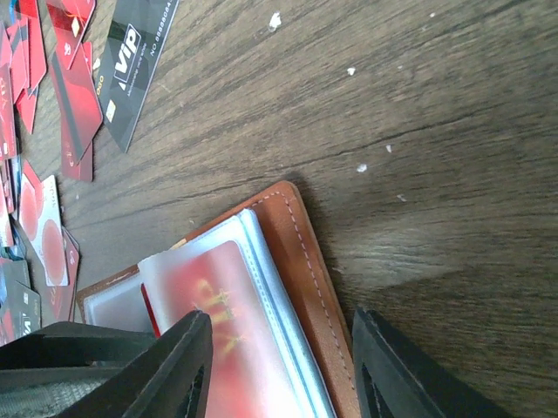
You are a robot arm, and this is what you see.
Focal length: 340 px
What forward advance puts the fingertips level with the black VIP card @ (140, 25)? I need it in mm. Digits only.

115

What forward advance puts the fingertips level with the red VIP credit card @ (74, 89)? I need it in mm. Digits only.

162

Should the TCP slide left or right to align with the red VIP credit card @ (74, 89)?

left

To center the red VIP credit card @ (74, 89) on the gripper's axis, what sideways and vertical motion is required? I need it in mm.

left: 138, then up: 49

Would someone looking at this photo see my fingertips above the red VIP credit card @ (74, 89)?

no

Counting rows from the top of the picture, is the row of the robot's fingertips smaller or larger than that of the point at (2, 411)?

smaller

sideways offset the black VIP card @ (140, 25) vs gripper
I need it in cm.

left: 7.0

